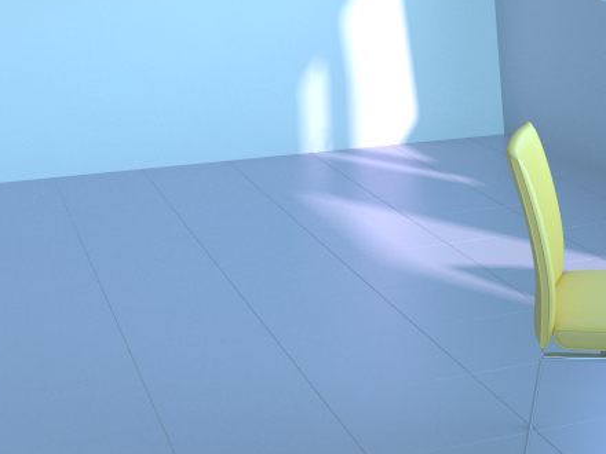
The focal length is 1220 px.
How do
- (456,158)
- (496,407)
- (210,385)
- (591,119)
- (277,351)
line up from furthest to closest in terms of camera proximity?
(456,158), (591,119), (277,351), (210,385), (496,407)

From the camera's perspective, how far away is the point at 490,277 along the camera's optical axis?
3.79 meters

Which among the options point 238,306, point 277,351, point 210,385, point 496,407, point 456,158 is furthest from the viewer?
point 456,158

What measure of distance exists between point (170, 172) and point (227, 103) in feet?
1.37

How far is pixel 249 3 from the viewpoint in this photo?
5442mm

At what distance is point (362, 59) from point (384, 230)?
149 cm

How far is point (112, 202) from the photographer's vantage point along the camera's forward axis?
492 centimetres

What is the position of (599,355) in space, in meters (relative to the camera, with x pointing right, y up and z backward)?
(0.56, -0.24, -2.32)

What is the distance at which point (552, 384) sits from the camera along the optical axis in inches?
118

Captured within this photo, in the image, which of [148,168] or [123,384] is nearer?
[123,384]

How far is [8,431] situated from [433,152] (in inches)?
120

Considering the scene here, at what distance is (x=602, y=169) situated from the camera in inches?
197

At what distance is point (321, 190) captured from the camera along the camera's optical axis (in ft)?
16.3

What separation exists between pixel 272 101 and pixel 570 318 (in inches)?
132

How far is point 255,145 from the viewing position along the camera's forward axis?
5.59 metres

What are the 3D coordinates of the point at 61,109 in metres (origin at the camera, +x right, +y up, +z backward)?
(-1.06, 0.52, -5.34)

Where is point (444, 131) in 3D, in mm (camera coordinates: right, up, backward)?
(672, 456, -5783)

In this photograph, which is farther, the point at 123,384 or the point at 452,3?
the point at 452,3

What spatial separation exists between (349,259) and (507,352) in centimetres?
95

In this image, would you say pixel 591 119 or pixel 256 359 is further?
pixel 591 119

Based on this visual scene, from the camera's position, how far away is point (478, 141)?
226 inches

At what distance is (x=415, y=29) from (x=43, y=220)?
6.60 ft

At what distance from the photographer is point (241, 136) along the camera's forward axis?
5560mm
